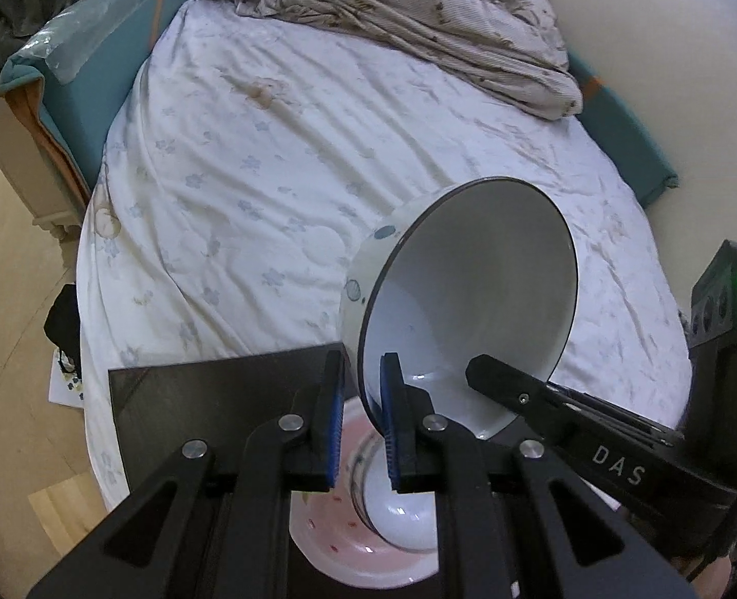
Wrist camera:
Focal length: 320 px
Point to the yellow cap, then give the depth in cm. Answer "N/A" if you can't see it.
N/A

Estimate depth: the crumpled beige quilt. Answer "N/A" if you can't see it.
58.6 centimeters.

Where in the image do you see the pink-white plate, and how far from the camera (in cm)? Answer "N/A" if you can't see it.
328,548, 21.1 centimeters

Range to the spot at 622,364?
44.5 centimeters.

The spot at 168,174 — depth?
30.9 centimeters.

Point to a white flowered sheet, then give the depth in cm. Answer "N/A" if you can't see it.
282,158, 38.0 centimeters

